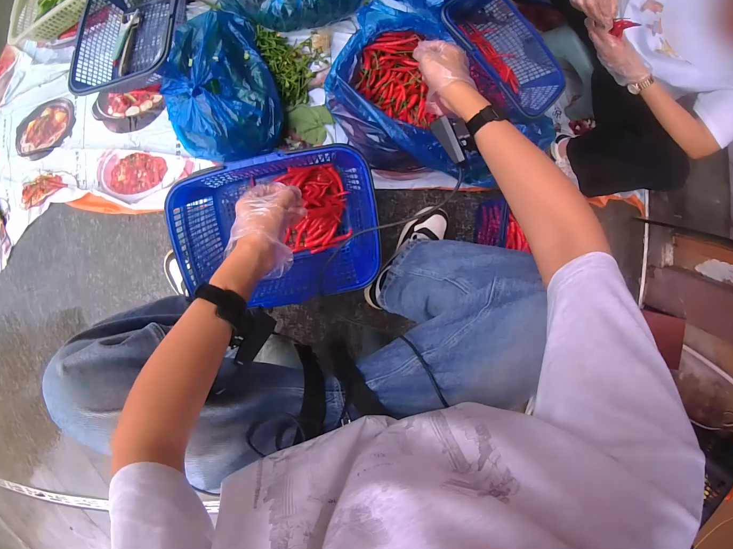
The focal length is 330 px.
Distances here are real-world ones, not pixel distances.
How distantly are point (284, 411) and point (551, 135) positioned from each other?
35.82 inches

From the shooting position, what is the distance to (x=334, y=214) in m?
0.617

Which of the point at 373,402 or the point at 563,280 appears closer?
the point at 563,280

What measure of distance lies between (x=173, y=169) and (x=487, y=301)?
667 mm

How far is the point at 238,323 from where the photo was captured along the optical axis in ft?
1.122

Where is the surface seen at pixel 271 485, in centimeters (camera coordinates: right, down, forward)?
(-8.8, 19.8, 25.3)

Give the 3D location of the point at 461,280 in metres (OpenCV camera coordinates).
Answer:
(0.144, 0.008, 0.484)

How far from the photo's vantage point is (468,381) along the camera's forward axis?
39.5 centimetres

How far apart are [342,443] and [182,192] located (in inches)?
17.81

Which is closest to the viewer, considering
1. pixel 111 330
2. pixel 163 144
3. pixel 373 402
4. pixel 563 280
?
pixel 563 280

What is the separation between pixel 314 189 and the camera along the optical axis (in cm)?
58.0

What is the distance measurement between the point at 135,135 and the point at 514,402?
0.885 meters

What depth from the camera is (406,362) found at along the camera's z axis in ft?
1.490

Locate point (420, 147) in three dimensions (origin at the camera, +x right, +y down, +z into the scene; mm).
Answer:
(109, -253, 612)

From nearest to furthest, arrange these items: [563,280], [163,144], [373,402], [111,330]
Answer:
[563,280]
[111,330]
[373,402]
[163,144]

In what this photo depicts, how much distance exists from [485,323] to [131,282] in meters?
0.747

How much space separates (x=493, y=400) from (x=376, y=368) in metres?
0.179

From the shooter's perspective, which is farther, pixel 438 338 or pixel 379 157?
pixel 379 157

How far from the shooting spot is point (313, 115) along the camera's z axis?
657 millimetres

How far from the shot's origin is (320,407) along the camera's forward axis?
1.395 feet

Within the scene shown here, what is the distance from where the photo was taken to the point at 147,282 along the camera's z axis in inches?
25.28

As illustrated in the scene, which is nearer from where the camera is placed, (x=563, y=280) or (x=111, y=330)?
(x=563, y=280)

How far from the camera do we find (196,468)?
30.9 centimetres
